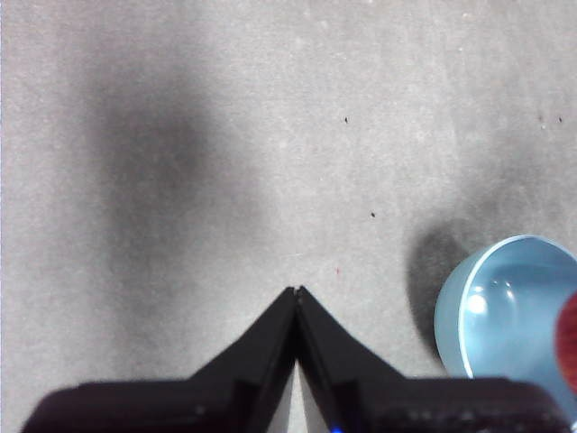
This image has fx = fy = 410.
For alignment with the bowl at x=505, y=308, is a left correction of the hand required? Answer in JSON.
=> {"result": false}
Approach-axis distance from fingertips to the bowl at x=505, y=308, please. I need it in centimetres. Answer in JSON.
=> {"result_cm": 16.3}
